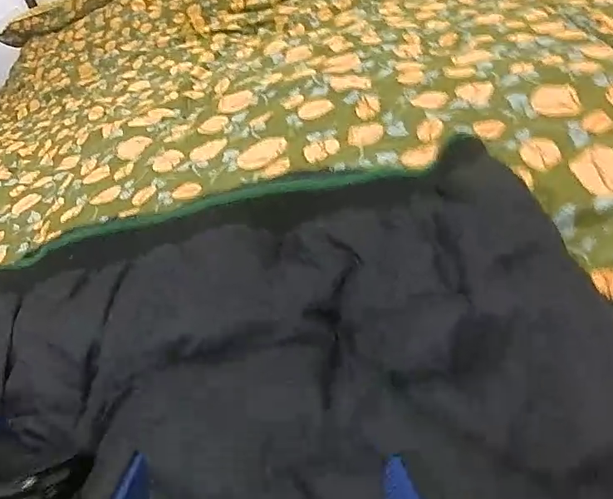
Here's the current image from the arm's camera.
What's the depth of point (x=275, y=422) in this frame?
A) 7.2 inches
B) 34.5 inches
C) 15.8 inches
D) 3.3 inches
-> A
What's the depth of point (x=233, y=124) in this frame?
A) 45.5 inches
B) 22.6 inches
-> B
What's the depth of point (x=487, y=363) in this frame?
A) 3.3 inches
B) 14.7 inches
C) 6.9 inches
D) 31.0 inches
-> C
What's the depth of point (x=301, y=308) in this frame?
A) 5.3 inches
B) 13.1 inches
C) 8.3 inches
-> C
